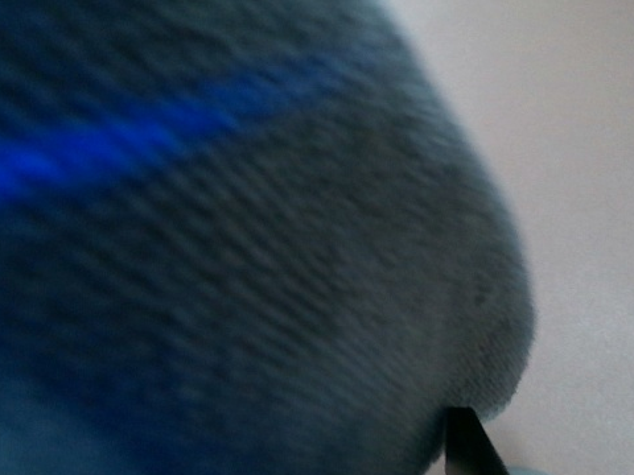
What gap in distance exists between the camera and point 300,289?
0.097 m

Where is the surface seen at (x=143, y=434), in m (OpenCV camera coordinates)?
(-0.029, 0.033, 0.088)

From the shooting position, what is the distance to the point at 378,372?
119 millimetres

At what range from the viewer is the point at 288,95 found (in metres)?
0.085

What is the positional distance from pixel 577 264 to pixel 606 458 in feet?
0.382

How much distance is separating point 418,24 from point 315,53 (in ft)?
1.580

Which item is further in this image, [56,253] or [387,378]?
[387,378]

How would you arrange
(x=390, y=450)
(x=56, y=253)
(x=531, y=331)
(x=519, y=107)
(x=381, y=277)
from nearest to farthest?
1. (x=56, y=253)
2. (x=381, y=277)
3. (x=390, y=450)
4. (x=531, y=331)
5. (x=519, y=107)

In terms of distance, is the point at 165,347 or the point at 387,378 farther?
the point at 387,378

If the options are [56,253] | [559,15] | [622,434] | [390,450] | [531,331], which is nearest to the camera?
[56,253]

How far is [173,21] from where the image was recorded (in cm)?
7.1

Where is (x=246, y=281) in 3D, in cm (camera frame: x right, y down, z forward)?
(-1.2, 0.8, 8.9)

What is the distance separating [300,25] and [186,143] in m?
0.026

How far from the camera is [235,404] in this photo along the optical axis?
96 mm

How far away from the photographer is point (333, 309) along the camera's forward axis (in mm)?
104

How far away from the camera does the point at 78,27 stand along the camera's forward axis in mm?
66

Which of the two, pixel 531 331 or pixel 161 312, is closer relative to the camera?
pixel 161 312

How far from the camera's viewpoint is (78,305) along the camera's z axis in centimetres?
7.5

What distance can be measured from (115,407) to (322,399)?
0.043m

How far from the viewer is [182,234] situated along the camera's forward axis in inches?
3.18

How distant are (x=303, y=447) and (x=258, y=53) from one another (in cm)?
8.0

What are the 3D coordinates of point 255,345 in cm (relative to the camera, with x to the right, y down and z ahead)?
(-1.1, 2.0, 9.4)
